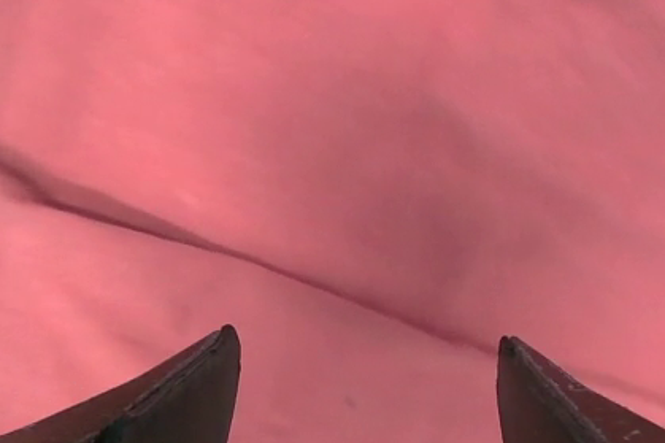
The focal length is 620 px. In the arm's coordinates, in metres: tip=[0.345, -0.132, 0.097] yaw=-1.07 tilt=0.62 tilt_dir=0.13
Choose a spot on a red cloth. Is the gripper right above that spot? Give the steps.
Red cloth: at (384, 130)
Where the gripper would land: (319, 253)
Offset right in the picture ≈ 0.024 m
Offset up in the picture ≈ 0.044 m
Picture right, in the arm's axes = (cos(yaw), sin(yaw)) = (cos(-1.07), sin(-1.07)) = (0.480, -0.877)
Picture up, in the arm's axes = (-sin(yaw), cos(yaw)) = (0.877, 0.480)
Move = offset right × picture right + offset up × picture up = 0.024 × (0.480, -0.877) + 0.044 × (0.877, 0.480) = (0.050, 0.000) m
Target = tip + move = (0.345, -0.132) + (0.050, 0.000) = (0.395, -0.132) m
Distance to move = √(0.050² + 0.000²) = 0.050 m
Lined up (within 0.02 m)? 0.050 ≥ 0.02, so no
